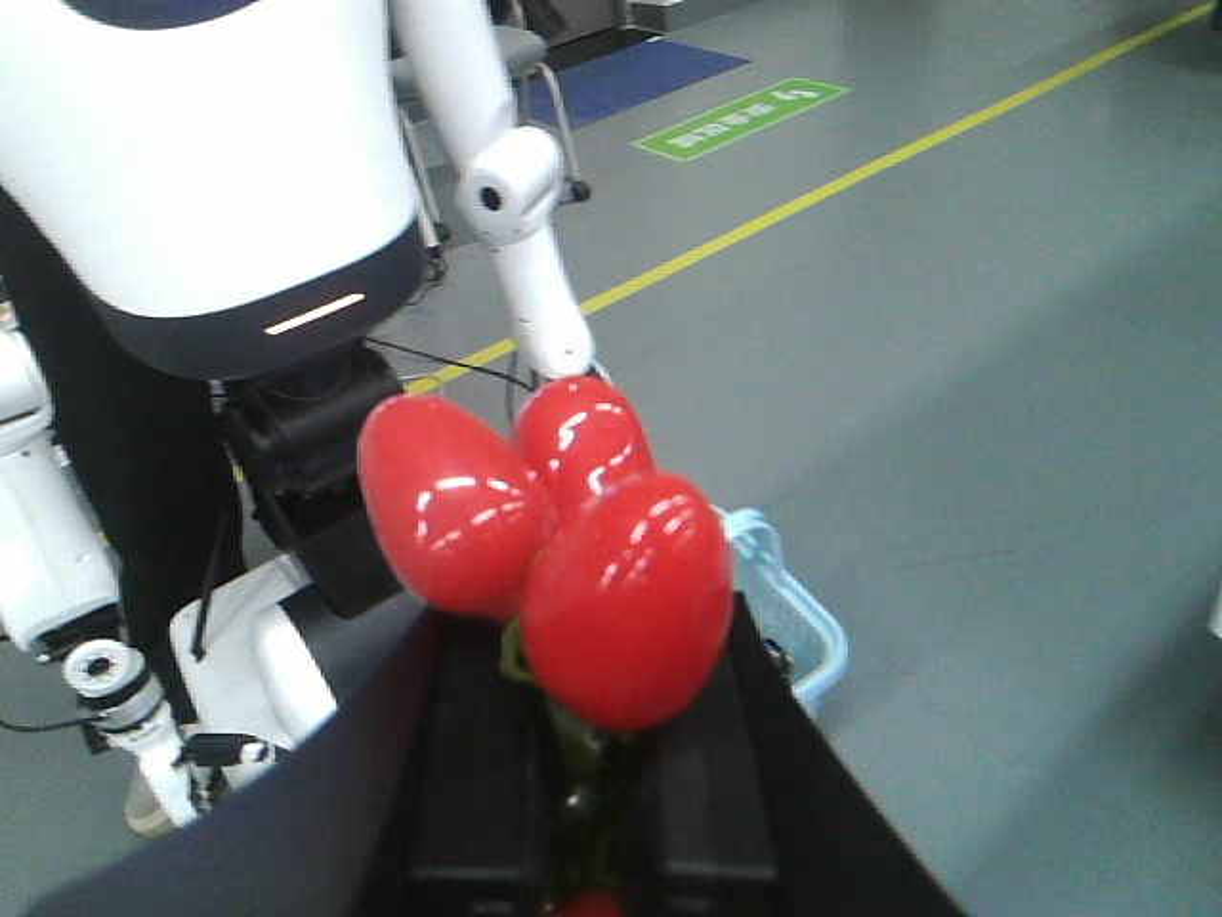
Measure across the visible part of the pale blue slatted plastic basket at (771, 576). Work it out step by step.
Physical span ~ 24.0 cm
Edge pixels: (735, 510), (832, 686)
Span in the image = sqrt((832 - 735)**2 + (686 - 510)**2) = 201 px
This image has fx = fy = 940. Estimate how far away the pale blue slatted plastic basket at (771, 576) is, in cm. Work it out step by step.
Depth = focal length * physical span / span in the image = 940 * 24.0 / 201 = 112.2 cm
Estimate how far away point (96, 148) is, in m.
0.615
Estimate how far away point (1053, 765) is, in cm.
121.4
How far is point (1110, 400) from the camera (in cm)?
178.9
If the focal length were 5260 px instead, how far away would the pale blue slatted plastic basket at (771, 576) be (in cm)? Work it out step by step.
Depth = focal length * physical span / span in the image = 5260 * 24.0 / 201 = 628.1 cm
